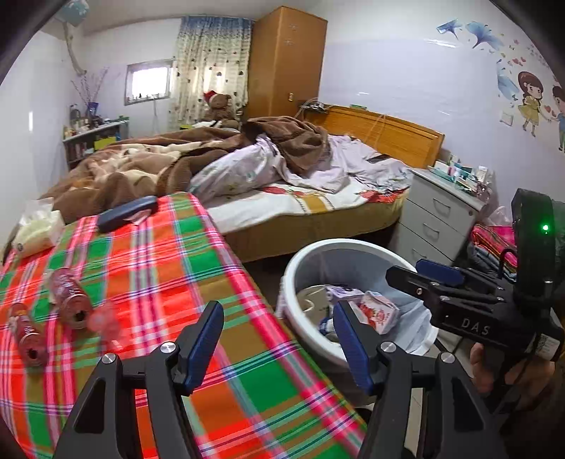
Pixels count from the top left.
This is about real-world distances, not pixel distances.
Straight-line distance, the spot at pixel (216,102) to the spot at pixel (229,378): 105.6 inches.
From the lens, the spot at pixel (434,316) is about 4.0 inches away.
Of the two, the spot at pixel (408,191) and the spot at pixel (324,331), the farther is the spot at pixel (408,191).
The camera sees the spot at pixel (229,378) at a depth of 6.9 inches.
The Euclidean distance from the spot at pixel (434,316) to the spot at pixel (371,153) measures 53.1 inches.
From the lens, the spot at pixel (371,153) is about 46.9 inches away.
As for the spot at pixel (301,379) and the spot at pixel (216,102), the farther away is the spot at pixel (216,102).
